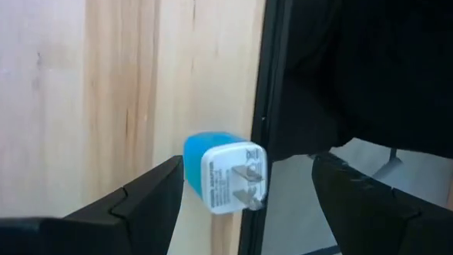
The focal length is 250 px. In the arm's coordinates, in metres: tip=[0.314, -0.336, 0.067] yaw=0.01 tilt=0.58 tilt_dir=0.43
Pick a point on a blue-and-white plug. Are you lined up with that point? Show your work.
Blue-and-white plug: at (223, 173)
Going straight down, the gripper lands at: (229, 158)
Error right in the image ≈ -0.004 m
Error up in the image ≈ -0.007 m
Image right, in the arm's axes = (cos(yaw), sin(yaw)) = (cos(0.01), sin(0.01)) = (1.000, 0.010)
Image up, in the arm's axes = (-sin(yaw), cos(yaw)) = (-0.010, 1.000)
Move = error right * image right + error up * image up = -0.004 * (1.000, 0.010) + (-0.007) * (-0.010, 1.000) = (-0.004, -0.007) m
New position = tip + move = (0.314, -0.336) + (-0.004, -0.007) = (0.310, -0.343) m
Distance to move = sqrt((-0.004)^2 + (-0.007)^2) = 0.008 m
Lined up (within 0.02 m)? 0.008 < 0.02, so yes
